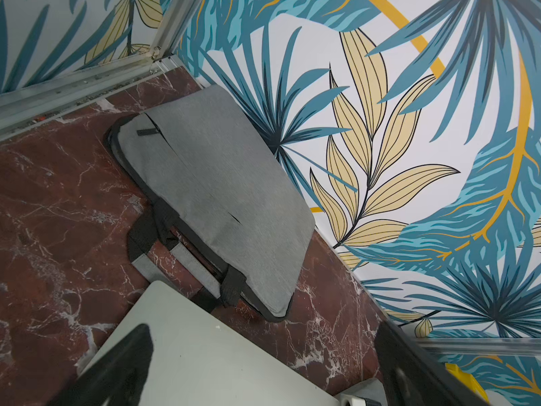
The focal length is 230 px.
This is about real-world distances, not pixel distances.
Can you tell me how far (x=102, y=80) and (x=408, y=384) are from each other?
20.33 inches

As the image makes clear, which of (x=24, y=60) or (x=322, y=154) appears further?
(x=322, y=154)

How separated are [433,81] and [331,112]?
178 millimetres

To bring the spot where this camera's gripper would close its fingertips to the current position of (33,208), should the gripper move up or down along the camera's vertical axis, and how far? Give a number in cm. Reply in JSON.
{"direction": "up", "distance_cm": 4.4}

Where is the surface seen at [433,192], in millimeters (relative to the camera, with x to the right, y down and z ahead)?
(370, -22, 530)

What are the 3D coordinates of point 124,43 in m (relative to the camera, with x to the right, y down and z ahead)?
(-0.274, -0.279, 0.414)

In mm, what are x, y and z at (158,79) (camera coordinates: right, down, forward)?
(-216, -221, 428)

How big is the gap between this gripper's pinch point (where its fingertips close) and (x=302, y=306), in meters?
0.450

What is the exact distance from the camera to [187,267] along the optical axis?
0.344m

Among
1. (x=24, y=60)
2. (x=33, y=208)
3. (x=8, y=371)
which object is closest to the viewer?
(x=8, y=371)

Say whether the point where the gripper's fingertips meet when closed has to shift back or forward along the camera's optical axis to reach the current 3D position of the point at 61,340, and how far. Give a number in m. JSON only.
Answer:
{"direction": "forward", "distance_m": 0.133}

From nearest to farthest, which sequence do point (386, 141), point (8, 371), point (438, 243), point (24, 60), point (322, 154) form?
1. point (8, 371)
2. point (24, 60)
3. point (386, 141)
4. point (322, 154)
5. point (438, 243)

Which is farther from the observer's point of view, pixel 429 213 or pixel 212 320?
pixel 429 213

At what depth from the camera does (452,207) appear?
1.768 feet

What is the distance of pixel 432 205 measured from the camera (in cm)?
55.0

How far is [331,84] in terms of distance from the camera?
45.7cm

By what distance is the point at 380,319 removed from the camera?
753 millimetres

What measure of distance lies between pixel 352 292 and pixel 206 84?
662 mm

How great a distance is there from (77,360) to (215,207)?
0.237 meters

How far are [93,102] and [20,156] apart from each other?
0.122 m

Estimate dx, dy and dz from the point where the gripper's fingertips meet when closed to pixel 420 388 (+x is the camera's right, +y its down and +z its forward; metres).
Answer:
(0.049, 0.003, -0.025)

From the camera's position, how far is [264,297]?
0.388 meters

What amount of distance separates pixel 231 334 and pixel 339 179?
416 millimetres

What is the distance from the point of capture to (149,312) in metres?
0.278

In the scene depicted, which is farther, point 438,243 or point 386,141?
point 438,243

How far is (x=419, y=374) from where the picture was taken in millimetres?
71

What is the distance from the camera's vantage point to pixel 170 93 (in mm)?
439
